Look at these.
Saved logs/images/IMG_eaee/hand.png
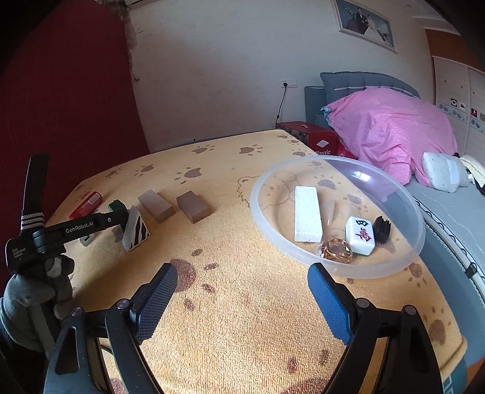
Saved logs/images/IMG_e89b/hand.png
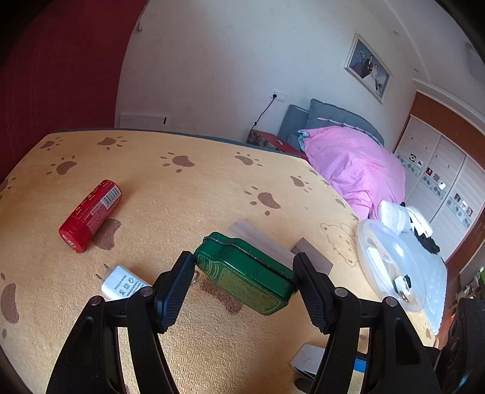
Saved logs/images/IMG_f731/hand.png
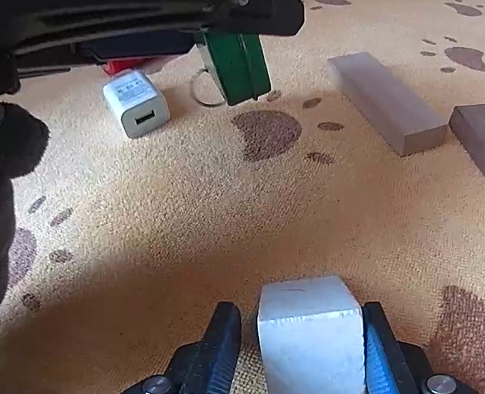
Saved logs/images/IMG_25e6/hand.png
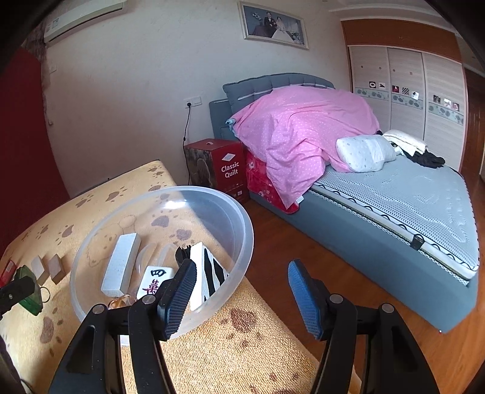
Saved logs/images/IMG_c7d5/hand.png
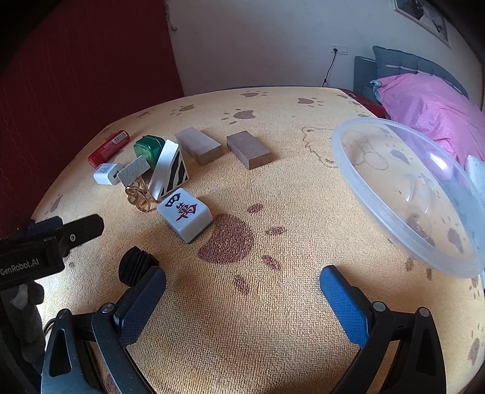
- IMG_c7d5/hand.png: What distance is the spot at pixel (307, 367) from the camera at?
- 75 mm from the camera.
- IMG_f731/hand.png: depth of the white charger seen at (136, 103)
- 216 mm, roughly.
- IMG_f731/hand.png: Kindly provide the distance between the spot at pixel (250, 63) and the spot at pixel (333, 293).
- 88 mm or so.
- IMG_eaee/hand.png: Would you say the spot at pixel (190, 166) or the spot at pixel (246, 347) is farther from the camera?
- The spot at pixel (190, 166) is farther.
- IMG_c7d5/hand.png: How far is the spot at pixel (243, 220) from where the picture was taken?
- The camera is 148 mm from the spot at pixel (243, 220).
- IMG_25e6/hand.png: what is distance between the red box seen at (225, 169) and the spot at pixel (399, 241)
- Roughly 1214 mm.
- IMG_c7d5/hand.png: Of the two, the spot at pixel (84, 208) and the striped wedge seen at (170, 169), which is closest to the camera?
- The striped wedge seen at (170, 169), it seems.
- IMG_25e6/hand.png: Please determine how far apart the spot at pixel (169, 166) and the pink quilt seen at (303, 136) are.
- About 1252 mm.
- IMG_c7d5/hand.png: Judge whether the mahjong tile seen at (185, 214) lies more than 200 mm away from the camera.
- nope
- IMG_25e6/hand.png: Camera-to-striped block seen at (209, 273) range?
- The striped block seen at (209, 273) sits about 142 mm away.
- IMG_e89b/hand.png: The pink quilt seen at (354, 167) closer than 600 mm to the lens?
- nope
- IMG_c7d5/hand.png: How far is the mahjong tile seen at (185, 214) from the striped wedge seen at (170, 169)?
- approx 60 mm
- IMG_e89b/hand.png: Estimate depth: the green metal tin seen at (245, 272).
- It's 101 mm away.
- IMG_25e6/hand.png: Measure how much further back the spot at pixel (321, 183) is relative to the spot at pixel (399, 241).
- 366 mm.
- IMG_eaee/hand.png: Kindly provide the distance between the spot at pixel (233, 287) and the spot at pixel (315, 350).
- Approximately 94 mm.
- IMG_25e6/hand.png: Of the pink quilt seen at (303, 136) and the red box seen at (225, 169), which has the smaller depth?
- That would be the pink quilt.
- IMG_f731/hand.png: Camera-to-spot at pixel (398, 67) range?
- Somewhere near 247 mm.
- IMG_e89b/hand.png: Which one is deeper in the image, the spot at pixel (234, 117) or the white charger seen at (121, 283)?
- The spot at pixel (234, 117) is farther.
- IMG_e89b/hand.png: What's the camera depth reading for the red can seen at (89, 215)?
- Depth: 140 mm.
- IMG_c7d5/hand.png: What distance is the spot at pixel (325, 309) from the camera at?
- Looks like 96 mm.
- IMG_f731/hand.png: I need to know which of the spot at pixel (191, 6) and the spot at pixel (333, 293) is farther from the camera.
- That would be the spot at pixel (333, 293).
